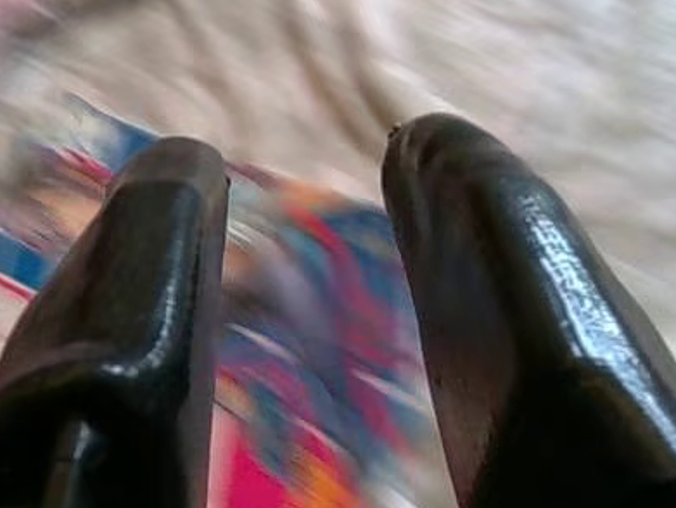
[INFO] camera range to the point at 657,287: 32.1 cm
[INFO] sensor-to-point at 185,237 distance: 7.1 cm
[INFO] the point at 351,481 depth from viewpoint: 24.3 cm
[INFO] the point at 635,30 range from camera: 43.8 cm
